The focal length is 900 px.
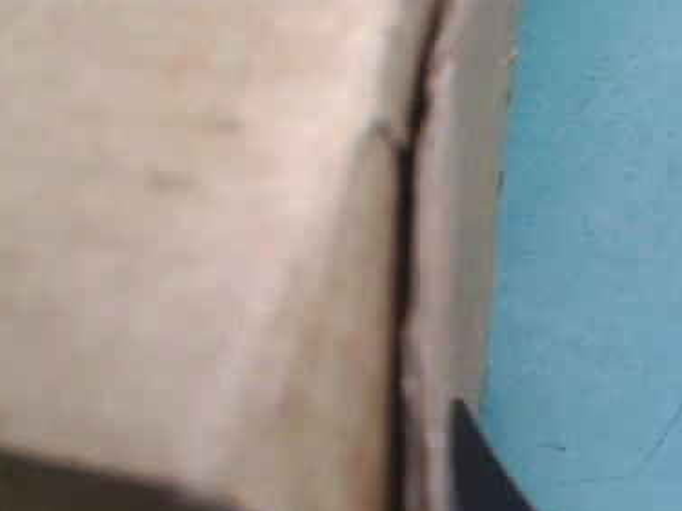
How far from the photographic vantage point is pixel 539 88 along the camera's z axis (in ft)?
0.920

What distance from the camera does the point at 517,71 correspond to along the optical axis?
0.285 metres

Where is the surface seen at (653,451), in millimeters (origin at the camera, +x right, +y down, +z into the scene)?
(78, 49, 224)

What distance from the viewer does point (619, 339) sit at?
239 mm

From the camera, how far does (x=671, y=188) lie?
25.7 centimetres

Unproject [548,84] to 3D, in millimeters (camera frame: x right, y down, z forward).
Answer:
(66, -54, 280)

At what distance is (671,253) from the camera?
0.812 ft

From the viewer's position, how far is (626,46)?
11.14 inches

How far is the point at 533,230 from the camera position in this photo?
0.844 feet

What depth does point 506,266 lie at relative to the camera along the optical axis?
0.830 feet

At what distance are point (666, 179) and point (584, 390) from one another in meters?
0.070

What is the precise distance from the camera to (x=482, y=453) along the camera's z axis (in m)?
0.103

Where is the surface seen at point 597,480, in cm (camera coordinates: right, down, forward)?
(6.4, 5.6, 22.3)

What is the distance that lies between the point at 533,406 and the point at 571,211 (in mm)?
60
